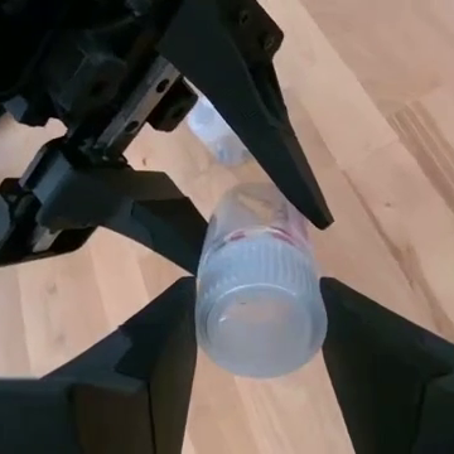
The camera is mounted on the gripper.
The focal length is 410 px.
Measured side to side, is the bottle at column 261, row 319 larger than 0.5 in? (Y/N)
Y
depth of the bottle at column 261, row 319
Roughly 9.3 cm.
